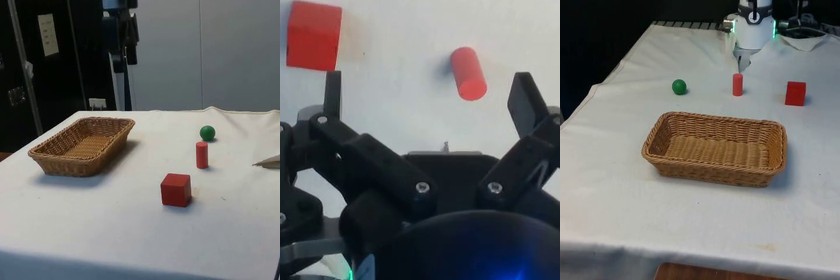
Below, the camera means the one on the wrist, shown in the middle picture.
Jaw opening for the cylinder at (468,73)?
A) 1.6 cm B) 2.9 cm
B
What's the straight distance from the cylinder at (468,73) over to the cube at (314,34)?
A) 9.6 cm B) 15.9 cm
B
